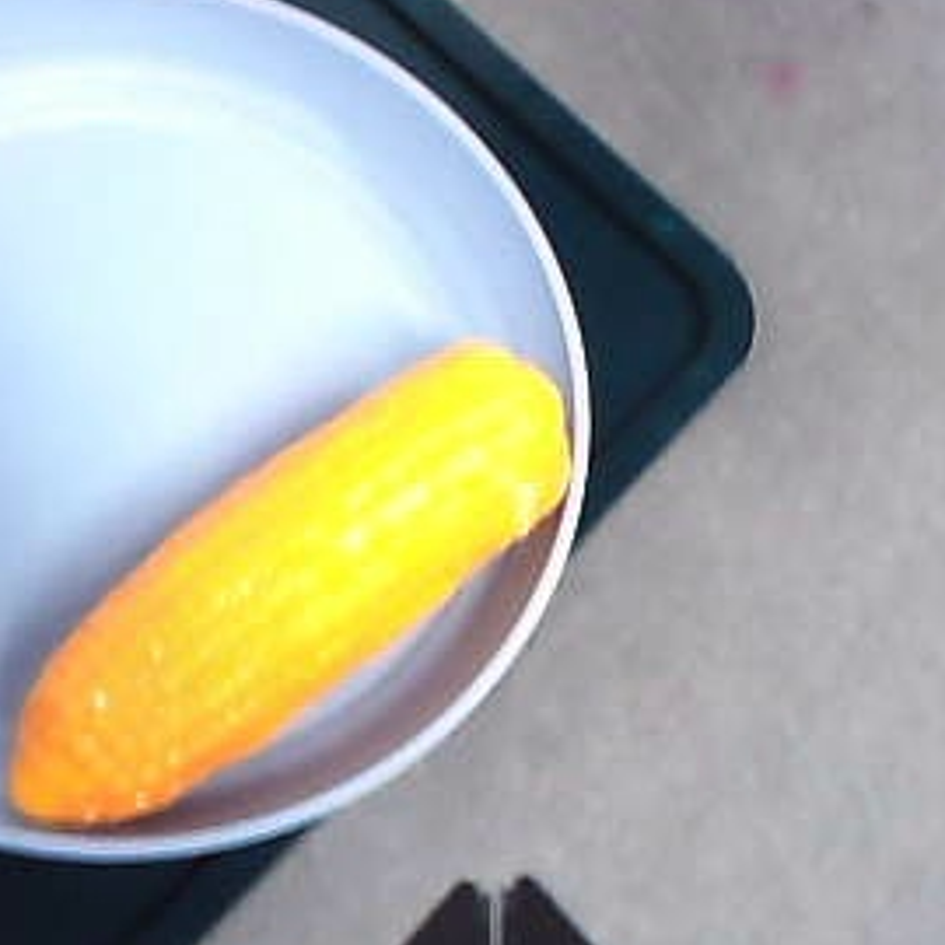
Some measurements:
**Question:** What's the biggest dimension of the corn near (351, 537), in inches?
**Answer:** 5 in.

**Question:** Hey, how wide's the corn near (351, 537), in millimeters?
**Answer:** 47 mm.

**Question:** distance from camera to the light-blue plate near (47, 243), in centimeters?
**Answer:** 38 cm.

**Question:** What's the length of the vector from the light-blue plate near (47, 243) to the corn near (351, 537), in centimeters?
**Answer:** 12 cm.

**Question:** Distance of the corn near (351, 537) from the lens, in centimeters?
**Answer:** 32 cm.

